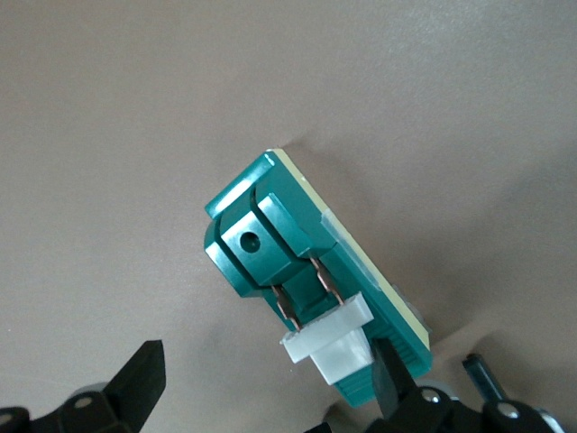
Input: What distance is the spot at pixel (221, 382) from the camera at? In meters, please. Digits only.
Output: 0.216
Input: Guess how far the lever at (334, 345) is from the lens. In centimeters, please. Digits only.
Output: 14.1
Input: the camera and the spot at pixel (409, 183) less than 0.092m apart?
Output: no
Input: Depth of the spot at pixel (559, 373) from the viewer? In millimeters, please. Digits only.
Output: 158
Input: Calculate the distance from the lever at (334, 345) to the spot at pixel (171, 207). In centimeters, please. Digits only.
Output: 12.1
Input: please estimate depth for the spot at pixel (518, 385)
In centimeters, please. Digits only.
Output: 16.4
